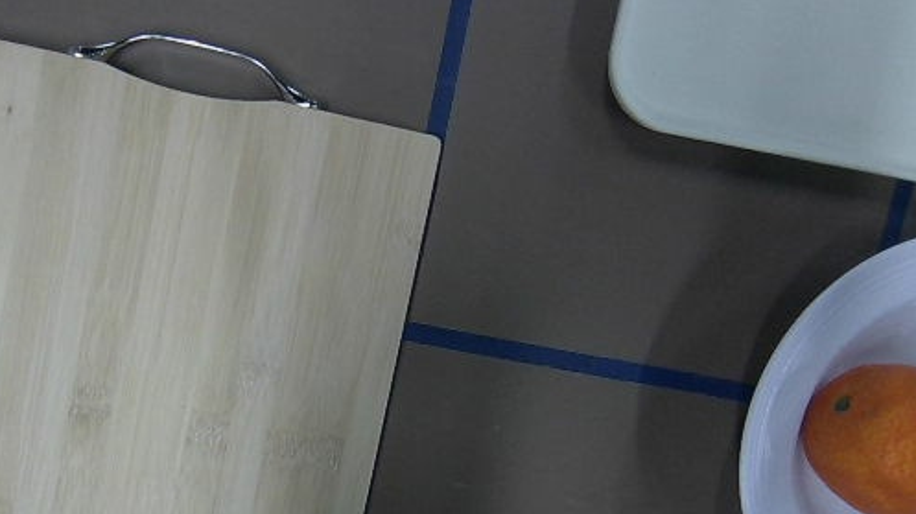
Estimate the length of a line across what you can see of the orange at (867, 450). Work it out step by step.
True size ≈ 7.1 cm
Edge pixels: (867, 365), (867, 513)
Size in pixels = 513 - 365 = 148 px
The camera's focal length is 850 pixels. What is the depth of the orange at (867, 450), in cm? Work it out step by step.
Depth = focal length * true size / size in pixels = 850 * 7.1 / 148 = 40.8 cm
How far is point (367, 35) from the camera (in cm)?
40.2
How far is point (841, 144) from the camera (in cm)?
42.1
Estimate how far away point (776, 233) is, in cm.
42.9
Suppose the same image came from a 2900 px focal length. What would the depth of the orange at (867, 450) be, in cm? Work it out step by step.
Depth = focal length * true size / size in pixels = 2900 * 7.1 / 148 = 139.1 cm
